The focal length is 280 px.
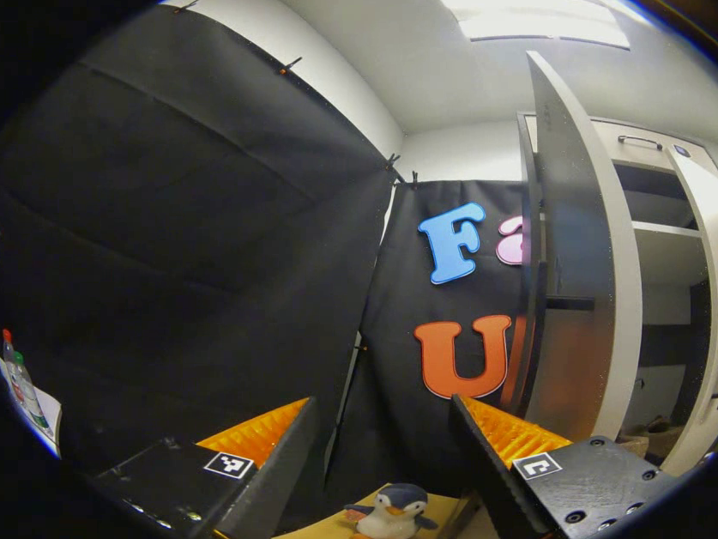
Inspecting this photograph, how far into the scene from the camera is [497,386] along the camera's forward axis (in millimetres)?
848

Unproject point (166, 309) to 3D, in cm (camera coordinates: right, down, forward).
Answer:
(-47.1, 10.2, 54.2)

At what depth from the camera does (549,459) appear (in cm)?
5.5

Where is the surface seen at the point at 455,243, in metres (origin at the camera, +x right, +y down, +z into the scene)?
(0.431, -0.137, 1.177)

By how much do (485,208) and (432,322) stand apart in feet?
2.140

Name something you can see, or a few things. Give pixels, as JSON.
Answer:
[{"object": "penguin toy", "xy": [392, 516]}]

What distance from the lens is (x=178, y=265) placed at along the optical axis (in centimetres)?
56.6

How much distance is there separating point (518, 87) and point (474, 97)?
399mm

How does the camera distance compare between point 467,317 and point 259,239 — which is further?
point 467,317

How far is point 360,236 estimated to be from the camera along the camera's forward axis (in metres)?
1.165

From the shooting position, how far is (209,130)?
546 mm

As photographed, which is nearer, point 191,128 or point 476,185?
point 191,128

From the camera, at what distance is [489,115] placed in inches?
71.74

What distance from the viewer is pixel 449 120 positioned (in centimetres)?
205.3

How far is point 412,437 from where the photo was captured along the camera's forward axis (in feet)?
2.880

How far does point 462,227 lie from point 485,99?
5.082 feet

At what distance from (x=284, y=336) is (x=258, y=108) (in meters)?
0.807
